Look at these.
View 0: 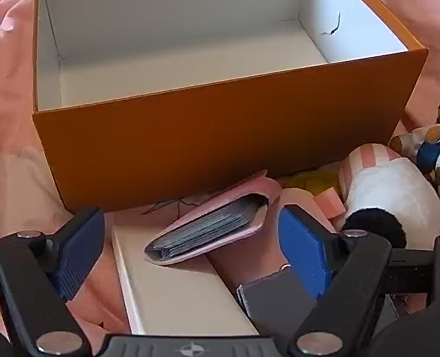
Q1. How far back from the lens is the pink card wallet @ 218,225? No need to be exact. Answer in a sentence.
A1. The image puts the pink card wallet @ 218,225 at a depth of 0.26 metres.

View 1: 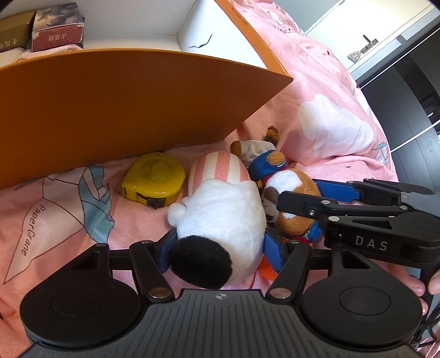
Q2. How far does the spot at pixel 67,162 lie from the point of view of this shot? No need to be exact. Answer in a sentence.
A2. From where the picture was taken, the spot at pixel 67,162 is about 0.13 metres away.

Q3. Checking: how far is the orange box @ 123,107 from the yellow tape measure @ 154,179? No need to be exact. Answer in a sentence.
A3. The distance of the orange box @ 123,107 from the yellow tape measure @ 154,179 is about 0.07 metres.

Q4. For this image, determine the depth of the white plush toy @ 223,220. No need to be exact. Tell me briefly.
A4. The depth of the white plush toy @ 223,220 is 0.12 metres.

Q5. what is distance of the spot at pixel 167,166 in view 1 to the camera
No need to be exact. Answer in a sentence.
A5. The spot at pixel 167,166 in view 1 lies at roughly 0.19 metres from the camera.

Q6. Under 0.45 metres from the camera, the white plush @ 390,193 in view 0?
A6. Yes

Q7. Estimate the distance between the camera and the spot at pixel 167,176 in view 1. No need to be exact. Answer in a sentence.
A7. The range from the camera to the spot at pixel 167,176 in view 1 is 0.18 metres.

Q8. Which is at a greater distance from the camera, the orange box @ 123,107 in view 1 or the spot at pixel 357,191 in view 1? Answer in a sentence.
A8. Depth comparison of the orange box @ 123,107 in view 1 and the spot at pixel 357,191 in view 1: the farther is the spot at pixel 357,191 in view 1.

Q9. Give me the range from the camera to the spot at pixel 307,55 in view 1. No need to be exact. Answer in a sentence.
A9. In camera coordinates, the spot at pixel 307,55 in view 1 has a depth of 0.32 metres.

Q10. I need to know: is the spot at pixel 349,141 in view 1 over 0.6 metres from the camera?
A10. No

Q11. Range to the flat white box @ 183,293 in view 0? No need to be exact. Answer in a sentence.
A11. The z-distance from the camera to the flat white box @ 183,293 in view 0 is 0.24 metres.

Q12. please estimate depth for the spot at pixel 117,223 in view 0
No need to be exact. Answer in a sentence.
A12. The depth of the spot at pixel 117,223 in view 0 is 0.34 metres.

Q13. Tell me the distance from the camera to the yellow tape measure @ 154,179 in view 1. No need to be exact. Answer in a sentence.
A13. The image puts the yellow tape measure @ 154,179 in view 1 at a depth of 0.17 metres.

